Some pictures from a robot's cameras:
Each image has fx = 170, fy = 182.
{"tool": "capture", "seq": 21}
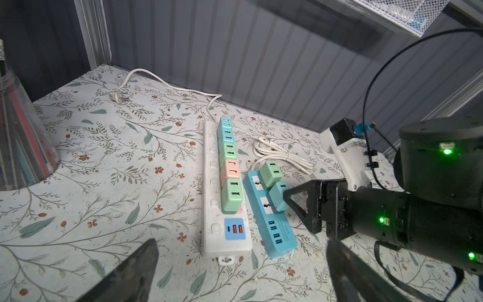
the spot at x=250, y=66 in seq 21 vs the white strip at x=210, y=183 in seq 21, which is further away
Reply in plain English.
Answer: Of the spot at x=250, y=66 in seq 21 and the white strip at x=210, y=183 in seq 21, the more remote from the camera is the spot at x=250, y=66 in seq 21.
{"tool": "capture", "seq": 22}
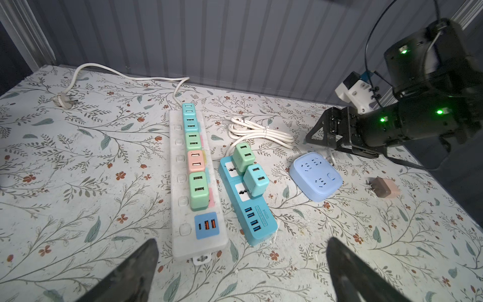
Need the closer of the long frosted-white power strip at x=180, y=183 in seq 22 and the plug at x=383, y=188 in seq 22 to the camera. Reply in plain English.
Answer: In the comparison between the long frosted-white power strip at x=180, y=183 in seq 22 and the plug at x=383, y=188 in seq 22, the closer to the camera is the long frosted-white power strip.
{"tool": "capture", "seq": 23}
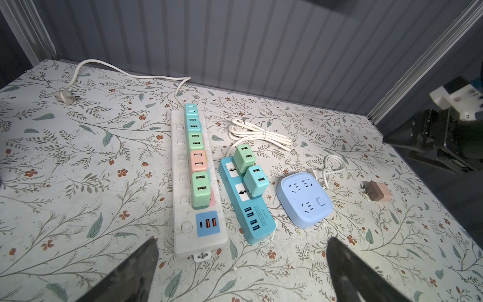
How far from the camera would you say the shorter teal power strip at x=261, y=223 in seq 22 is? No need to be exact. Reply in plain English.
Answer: The camera depth at the shorter teal power strip at x=261, y=223 in seq 22 is 280 mm.
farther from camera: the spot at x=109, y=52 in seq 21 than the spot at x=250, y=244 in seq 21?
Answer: yep
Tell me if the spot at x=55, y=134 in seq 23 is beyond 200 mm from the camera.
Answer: yep
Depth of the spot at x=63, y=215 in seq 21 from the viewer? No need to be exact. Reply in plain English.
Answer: The range from the camera to the spot at x=63, y=215 in seq 21 is 244 mm.
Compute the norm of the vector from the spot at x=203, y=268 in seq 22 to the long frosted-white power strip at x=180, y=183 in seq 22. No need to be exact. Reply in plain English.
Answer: As the crow flies, the spot at x=203, y=268 in seq 22 to the long frosted-white power strip at x=180, y=183 in seq 22 is 128 mm.
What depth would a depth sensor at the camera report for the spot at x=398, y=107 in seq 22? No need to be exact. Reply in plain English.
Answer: The spot at x=398, y=107 in seq 22 has a depth from the camera of 250 mm.
